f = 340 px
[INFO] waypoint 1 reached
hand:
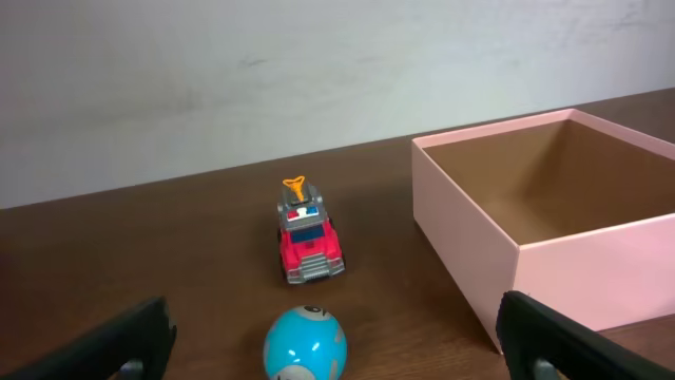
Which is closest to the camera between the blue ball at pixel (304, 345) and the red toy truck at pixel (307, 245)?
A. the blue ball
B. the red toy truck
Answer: A
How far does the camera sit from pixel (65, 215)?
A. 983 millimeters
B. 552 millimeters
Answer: B
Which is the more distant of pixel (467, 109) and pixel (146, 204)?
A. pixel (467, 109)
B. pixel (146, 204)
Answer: A
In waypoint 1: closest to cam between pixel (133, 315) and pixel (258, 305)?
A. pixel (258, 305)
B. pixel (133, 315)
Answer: B
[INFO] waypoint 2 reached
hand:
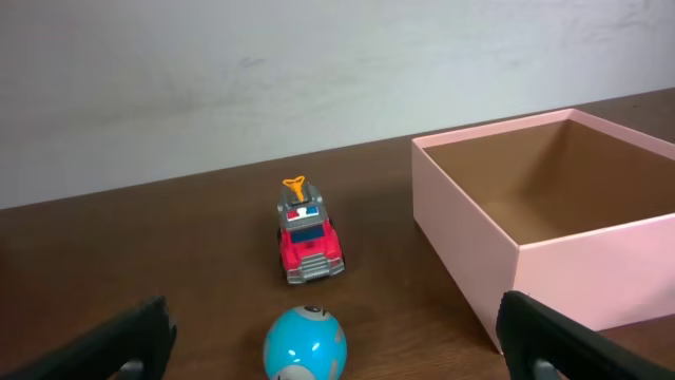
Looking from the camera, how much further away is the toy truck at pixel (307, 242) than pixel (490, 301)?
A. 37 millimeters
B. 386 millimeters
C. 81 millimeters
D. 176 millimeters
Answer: C
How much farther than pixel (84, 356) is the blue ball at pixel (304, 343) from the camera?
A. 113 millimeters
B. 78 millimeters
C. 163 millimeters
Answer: C
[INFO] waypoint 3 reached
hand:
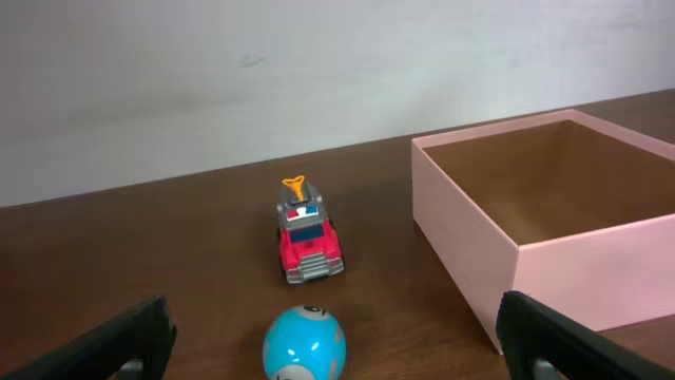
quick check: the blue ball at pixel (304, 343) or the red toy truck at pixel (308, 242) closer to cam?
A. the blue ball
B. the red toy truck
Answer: A
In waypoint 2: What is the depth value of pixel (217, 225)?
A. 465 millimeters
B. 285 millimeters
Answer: A
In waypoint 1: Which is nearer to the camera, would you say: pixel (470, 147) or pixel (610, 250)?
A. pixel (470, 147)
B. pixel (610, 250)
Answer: B
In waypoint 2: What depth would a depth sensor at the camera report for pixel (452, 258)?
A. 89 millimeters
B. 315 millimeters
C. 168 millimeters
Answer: B
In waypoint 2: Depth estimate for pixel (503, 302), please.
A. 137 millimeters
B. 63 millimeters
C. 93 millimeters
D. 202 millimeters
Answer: C
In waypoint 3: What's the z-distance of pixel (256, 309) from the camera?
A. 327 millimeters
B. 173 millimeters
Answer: A
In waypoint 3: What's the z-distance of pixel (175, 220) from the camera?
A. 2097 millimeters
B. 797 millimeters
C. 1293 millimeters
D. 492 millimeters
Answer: D
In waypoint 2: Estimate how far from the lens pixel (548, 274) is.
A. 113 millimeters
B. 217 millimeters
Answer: B
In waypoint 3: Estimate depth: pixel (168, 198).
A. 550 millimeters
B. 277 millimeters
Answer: A
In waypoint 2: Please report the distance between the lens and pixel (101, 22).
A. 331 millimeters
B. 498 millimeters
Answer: B
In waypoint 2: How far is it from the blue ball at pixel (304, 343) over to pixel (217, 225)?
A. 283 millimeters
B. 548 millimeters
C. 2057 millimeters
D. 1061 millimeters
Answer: A
